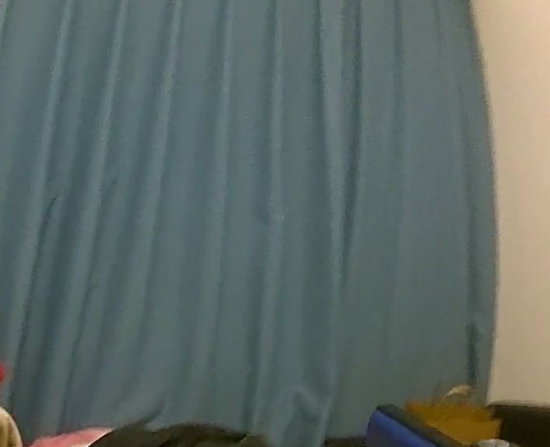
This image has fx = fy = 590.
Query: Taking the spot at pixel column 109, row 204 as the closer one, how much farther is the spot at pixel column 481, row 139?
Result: 1.6 ft
